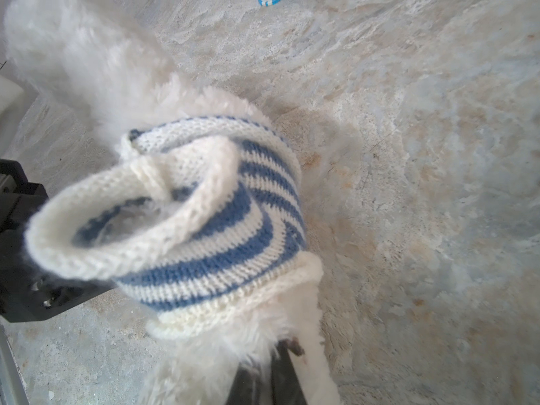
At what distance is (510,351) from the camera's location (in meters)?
0.117

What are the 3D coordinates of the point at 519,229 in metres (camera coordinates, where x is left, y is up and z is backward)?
(-0.140, -0.014, -0.134)

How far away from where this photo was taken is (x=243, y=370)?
0.071 meters

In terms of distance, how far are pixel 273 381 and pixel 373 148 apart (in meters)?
0.161

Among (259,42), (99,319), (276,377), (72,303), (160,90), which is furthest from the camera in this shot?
(259,42)

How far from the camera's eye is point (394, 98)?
187 mm

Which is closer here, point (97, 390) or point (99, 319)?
point (97, 390)

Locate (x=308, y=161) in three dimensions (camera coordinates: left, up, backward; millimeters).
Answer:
(-31, 31, -192)

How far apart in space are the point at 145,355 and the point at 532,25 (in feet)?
1.201

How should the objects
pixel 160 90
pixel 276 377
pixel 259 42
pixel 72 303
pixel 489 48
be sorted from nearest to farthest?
pixel 276 377 < pixel 160 90 < pixel 72 303 < pixel 489 48 < pixel 259 42

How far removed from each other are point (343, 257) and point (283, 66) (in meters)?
0.187

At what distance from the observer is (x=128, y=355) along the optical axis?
18.5 centimetres

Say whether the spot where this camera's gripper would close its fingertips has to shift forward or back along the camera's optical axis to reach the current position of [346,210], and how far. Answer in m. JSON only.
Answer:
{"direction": "forward", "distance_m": 0.078}

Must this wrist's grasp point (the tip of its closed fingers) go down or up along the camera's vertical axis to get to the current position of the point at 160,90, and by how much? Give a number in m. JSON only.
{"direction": "up", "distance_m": 0.106}

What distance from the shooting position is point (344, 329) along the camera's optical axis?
14.2 centimetres

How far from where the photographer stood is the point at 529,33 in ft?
0.563

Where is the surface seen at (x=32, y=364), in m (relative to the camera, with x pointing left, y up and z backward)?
(0.250, -0.158, -0.218)

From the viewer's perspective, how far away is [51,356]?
21.2cm

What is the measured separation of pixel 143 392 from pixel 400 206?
9.20 inches

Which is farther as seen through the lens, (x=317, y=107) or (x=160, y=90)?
(x=317, y=107)

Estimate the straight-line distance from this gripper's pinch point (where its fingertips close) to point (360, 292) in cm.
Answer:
8.5

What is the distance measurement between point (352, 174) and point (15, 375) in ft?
1.271

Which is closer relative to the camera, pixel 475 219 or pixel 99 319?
pixel 475 219

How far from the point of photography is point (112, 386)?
0.179m

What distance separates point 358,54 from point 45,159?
45.5 centimetres

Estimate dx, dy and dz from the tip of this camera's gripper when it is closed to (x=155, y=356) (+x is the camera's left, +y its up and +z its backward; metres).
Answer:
(0.089, -0.062, -0.085)

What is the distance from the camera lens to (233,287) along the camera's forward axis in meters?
0.072
